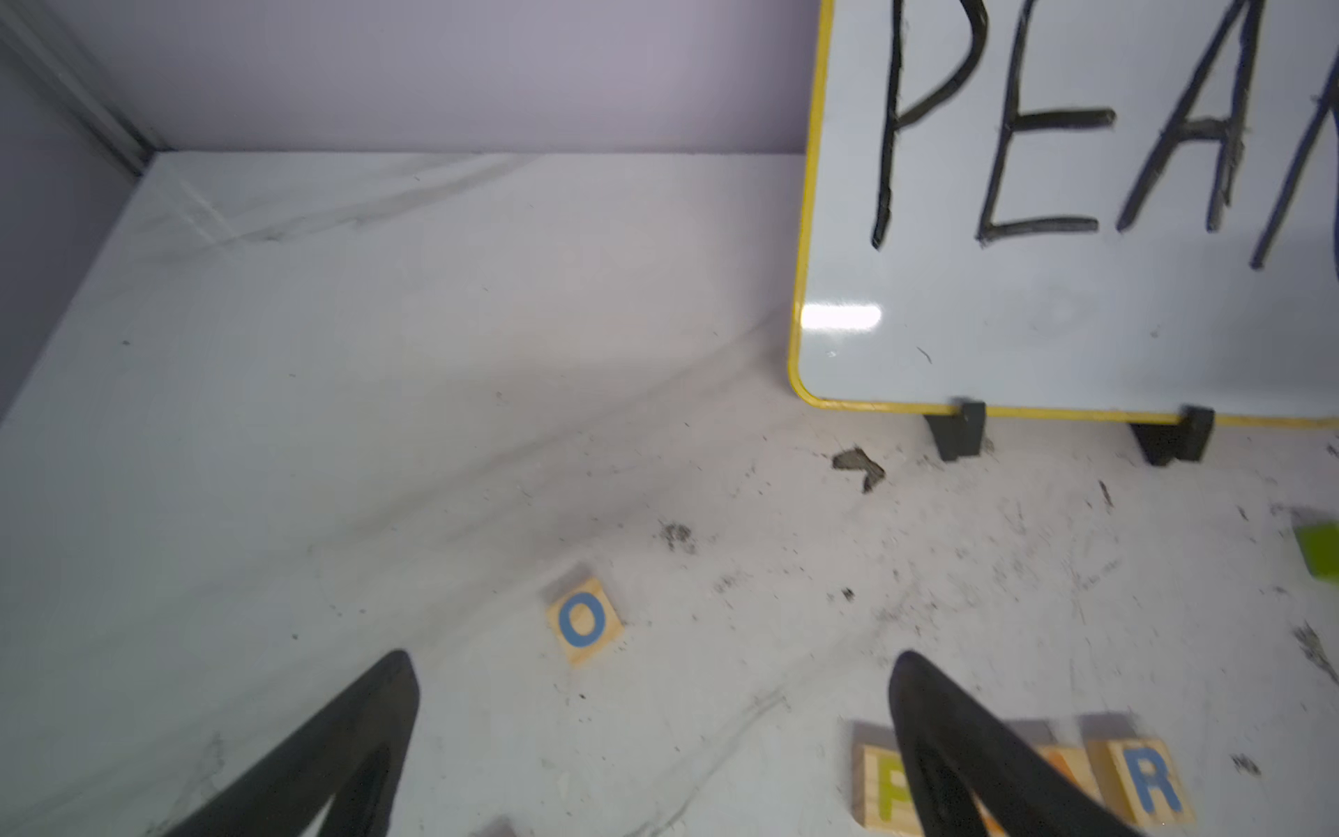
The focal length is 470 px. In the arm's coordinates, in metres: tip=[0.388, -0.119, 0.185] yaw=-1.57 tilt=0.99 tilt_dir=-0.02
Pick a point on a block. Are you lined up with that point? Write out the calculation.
Block: at (583, 620)
Where the gripper would land, going straight down: (647, 693)
Gap right in the picture ≈ -0.032 m
Gap up in the picture ≈ 0.030 m
Picture right, in the arm's axes = (cos(yaw), sin(yaw)) = (cos(-1.57), sin(-1.57)) = (0.001, -1.000)
Picture up, in the arm's axes = (-sin(yaw), cos(yaw)) = (1.000, 0.001)
Move = gap right × picture right + gap up × picture up = -0.032 × (0.001, -1.000) + 0.030 × (1.000, 0.001) = (0.030, 0.032) m
Goal = tip + move = (0.388, -0.119) + (0.030, 0.032) = (0.418, -0.087) m
Length of the move = √(0.030² + 0.032²) = 0.044 m
Lined up (within 0.02 m)? 0.044 ≥ 0.02, so no
